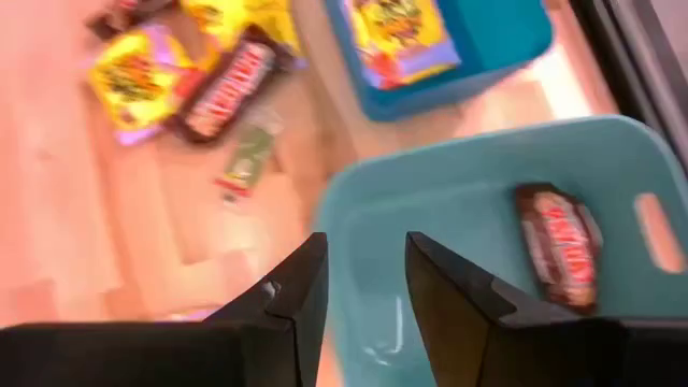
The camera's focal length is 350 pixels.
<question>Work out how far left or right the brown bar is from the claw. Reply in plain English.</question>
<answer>For the fingers to line up with the brown bar, the hand should shift 13.5 cm to the right.</answer>
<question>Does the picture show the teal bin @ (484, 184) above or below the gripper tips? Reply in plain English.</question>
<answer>The teal bin @ (484, 184) appears above the gripper tips in the picture.</answer>
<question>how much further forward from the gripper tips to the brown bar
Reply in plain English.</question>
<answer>The remaining forward travel before the fingers are even with the brown bar is 11.2 cm.</answer>
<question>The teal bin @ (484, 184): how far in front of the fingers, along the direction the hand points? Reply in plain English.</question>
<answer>The remaining forward travel before the fingers are even with the teal bin is 15.0 cm.</answer>
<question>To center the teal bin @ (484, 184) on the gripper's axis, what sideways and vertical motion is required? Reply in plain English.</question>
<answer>To center the teal bin @ (484, 184) on the tool axis, the gripper moves 9.4 cm to the right and 3.1 cm down.</answer>
